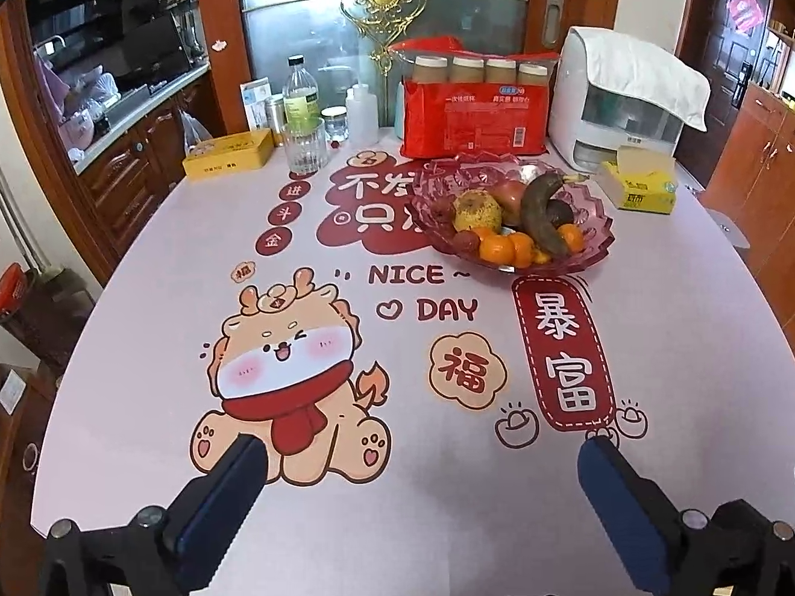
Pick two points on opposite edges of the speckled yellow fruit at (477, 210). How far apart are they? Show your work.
True span ≈ 6.2 cm
Endpoints: (454, 210), (502, 210)
Span in pixels = 502 − 454 = 48 px
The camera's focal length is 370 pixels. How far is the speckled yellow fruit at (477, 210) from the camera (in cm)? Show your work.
Distance = focal length × true span / span in pixels = 370 × 6.2 / 48 = 47.8 cm
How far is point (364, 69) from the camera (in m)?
0.648
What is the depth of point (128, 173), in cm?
111.4
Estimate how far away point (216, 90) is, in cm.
61.7
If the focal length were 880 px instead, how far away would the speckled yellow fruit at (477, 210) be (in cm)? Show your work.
Distance = focal length × true span / span in pixels = 880 × 6.2 / 48 = 113.7 cm
